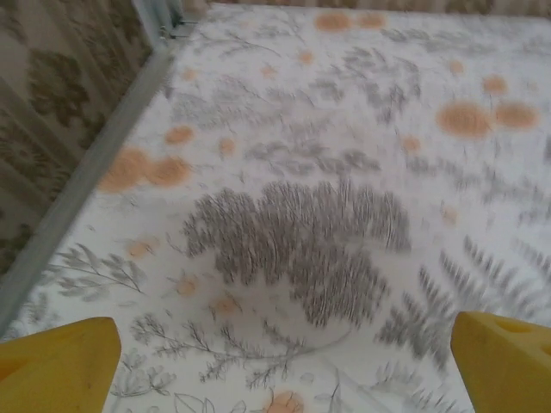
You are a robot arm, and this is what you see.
Quick check: how far is the spot at pixel [307, 231] from the spot at pixel [148, 93] (cm)?
Answer: 22.4 cm
Distance of the spot at pixel [90, 144] from the lens (cm)?
Answer: 35.5 cm
Pick the nearer of the spot at pixel [448, 267] and the spot at pixel [444, 385].
Answer: the spot at pixel [444, 385]
How far back from the lens is the spot at pixel [307, 231] (cm)?
Answer: 23.1 cm
How far away from the viewer does the spot at pixel [453, 217] sit (cm)?
Answer: 22.7 cm
how far is the spot at pixel [444, 385] from the spot at pixel [453, 217] in real life
Give it in cm.
Answer: 10.6 cm
